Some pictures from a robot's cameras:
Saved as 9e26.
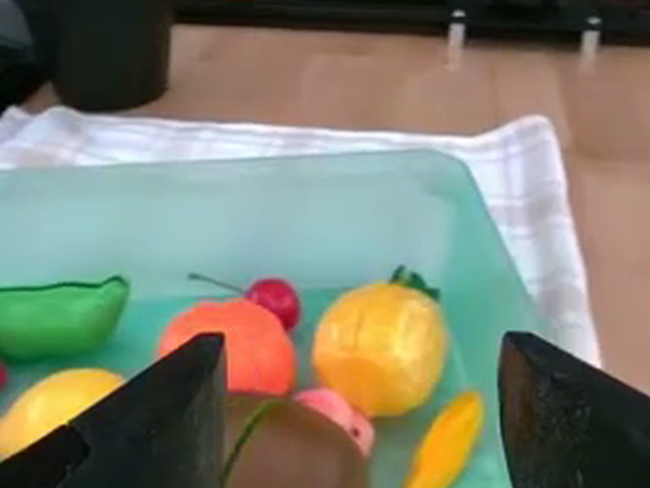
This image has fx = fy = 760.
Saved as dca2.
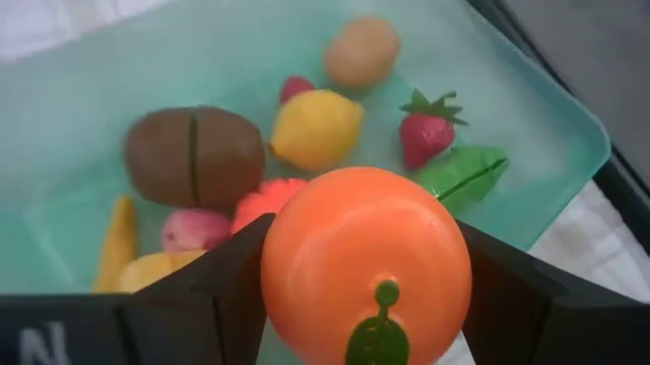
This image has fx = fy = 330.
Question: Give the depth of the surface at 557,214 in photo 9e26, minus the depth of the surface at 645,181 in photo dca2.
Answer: 6.8in.

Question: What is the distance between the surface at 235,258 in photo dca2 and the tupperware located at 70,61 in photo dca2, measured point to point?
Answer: 8.2in.

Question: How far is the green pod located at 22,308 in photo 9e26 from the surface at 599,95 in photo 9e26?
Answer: 16.7in.

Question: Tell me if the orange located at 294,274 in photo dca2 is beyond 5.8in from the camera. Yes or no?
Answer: No.

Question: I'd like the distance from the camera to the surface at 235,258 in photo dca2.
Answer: 2.9in.

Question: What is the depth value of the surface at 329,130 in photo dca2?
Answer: 6.8in.

